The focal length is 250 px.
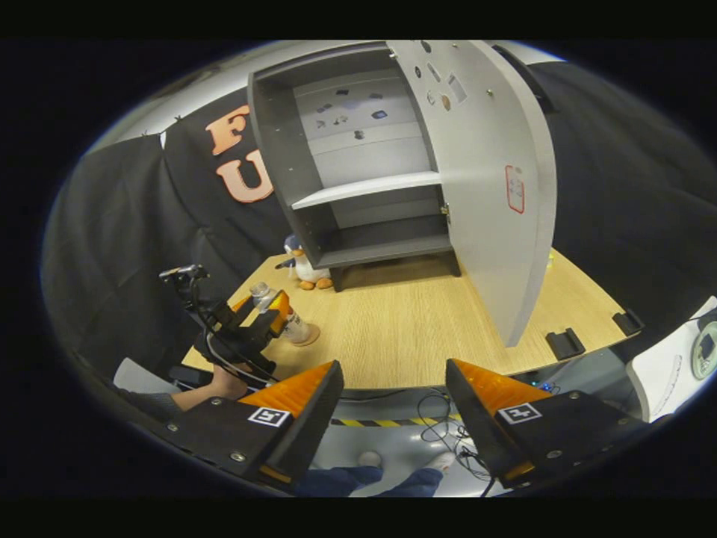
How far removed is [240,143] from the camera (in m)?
0.538

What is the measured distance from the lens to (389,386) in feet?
1.062

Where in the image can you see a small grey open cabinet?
[367,158]

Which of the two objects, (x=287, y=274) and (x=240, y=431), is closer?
(x=240, y=431)

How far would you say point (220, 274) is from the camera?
848 millimetres

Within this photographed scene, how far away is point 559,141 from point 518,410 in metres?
0.946

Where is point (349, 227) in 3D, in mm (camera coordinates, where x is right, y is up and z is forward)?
(-28, 132, 664)

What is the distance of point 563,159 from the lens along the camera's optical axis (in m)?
0.514

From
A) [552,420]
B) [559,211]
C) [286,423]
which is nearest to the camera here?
[552,420]

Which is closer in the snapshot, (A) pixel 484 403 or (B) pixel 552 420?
(B) pixel 552 420

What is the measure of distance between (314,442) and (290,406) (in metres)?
0.021

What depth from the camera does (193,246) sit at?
0.759 meters

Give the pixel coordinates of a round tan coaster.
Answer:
(305,338)

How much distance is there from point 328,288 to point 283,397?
0.511 m

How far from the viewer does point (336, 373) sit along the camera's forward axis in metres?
0.130

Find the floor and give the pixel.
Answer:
(431, 439)

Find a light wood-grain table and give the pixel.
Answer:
(405,329)

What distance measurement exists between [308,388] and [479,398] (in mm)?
80

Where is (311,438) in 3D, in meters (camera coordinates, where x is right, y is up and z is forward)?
(-0.022, -0.077, 0.072)

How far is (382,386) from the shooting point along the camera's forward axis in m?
0.327

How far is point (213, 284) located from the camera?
84.8 cm
